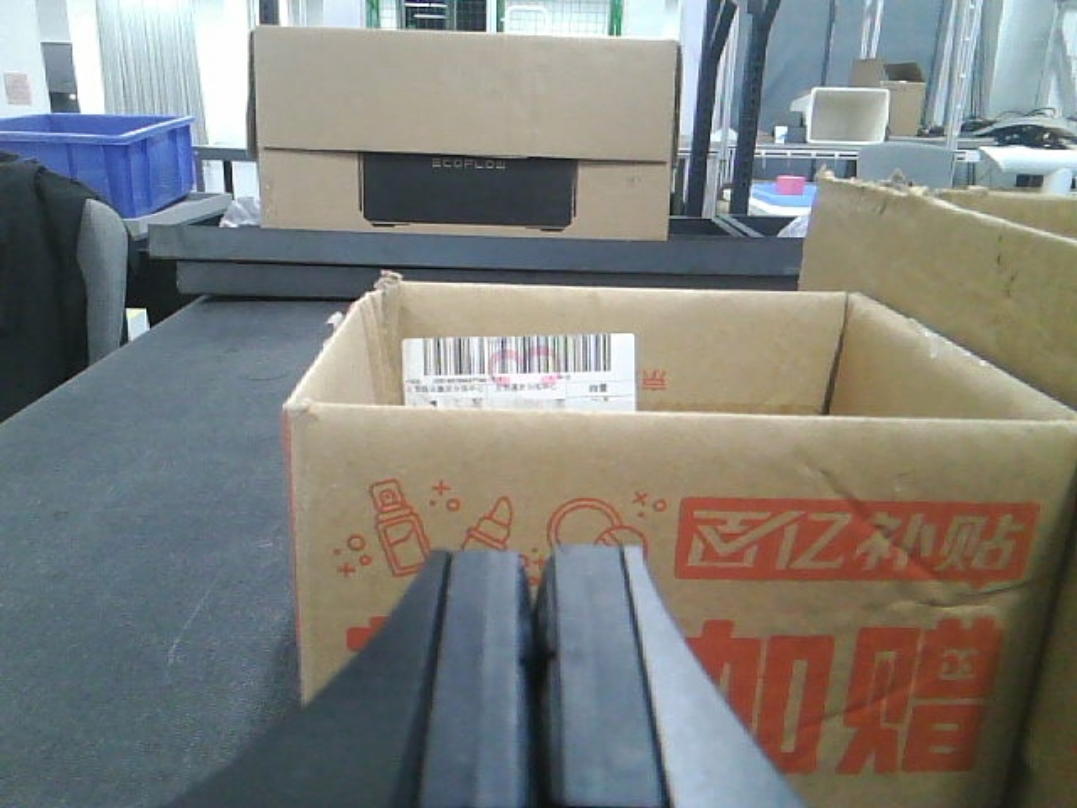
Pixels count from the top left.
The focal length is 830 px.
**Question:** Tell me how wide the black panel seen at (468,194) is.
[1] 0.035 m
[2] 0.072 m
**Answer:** 2

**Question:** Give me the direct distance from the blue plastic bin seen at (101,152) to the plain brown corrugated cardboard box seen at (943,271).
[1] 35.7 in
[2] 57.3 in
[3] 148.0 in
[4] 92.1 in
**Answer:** 2

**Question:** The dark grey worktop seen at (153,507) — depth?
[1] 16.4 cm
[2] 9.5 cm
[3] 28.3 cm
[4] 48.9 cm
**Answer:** 4

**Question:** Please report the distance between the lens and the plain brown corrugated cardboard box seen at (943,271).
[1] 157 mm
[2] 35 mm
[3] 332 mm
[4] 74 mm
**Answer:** 3

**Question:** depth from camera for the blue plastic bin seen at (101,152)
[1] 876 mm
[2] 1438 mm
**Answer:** 2

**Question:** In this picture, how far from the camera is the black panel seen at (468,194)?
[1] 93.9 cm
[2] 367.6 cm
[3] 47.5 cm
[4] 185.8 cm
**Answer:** 1

